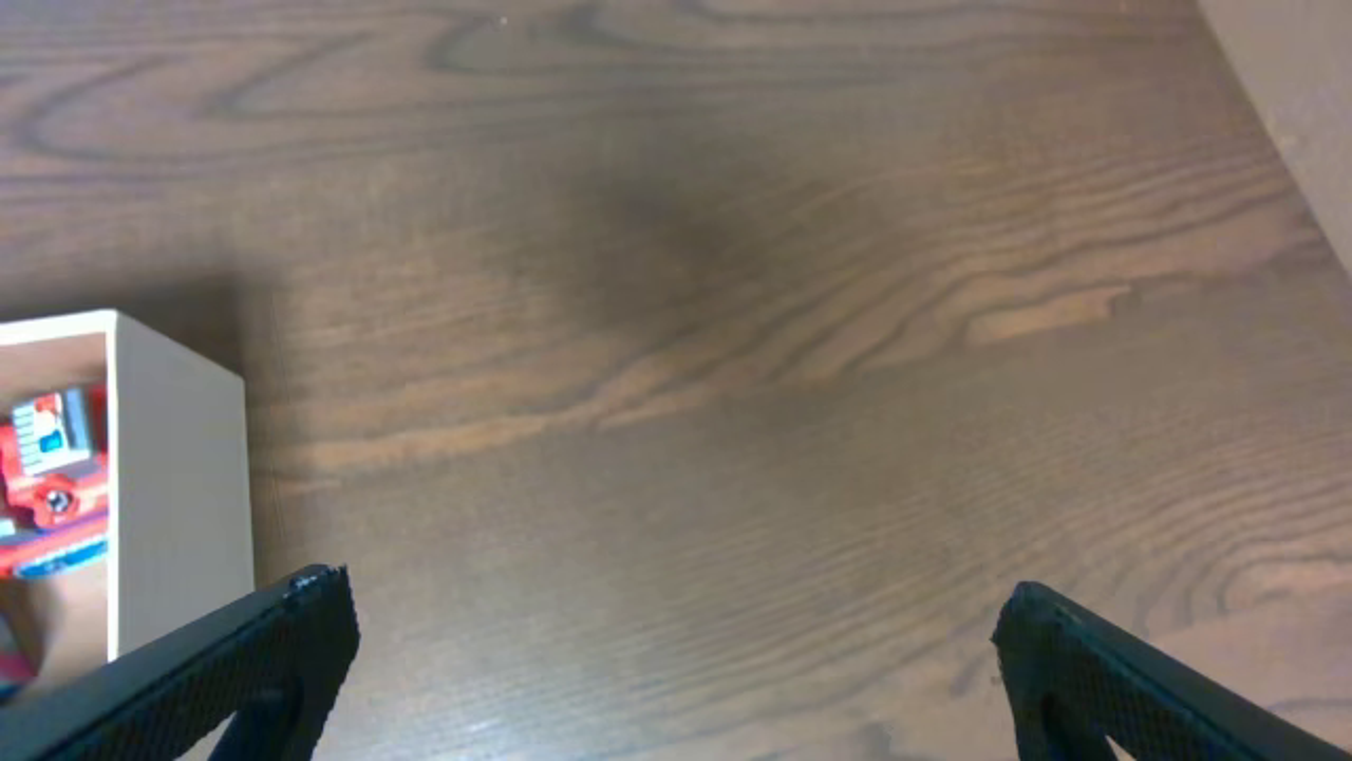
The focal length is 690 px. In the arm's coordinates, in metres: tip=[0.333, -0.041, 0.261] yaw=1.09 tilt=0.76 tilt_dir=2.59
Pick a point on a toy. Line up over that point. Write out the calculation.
Toy: at (53, 440)
Spot straight below the gripper: (635, 617)
Gap right in the picture: about -0.235 m
Gap up in the picture: about 0.064 m
Picture right, in the arm's axes = (cos(yaw), sin(yaw)) = (cos(1.09), sin(1.09)) = (0.462, 0.887)
Picture up, in the arm's axes = (-sin(yaw), cos(yaw)) = (-0.887, 0.462)
Move = gap right * picture right + gap up * picture up = -0.235 * (0.462, 0.887) + 0.064 * (-0.887, 0.462) = (-0.165, -0.179) m
New position = tip + move = (0.333, -0.041) + (-0.165, -0.179) = (0.168, -0.220) m
Length of the move = sqrt((-0.165)^2 + (-0.179)^2) = 0.243 m
Lined up before moving (within 0.02 m)? 0.243 >= 0.02, so no
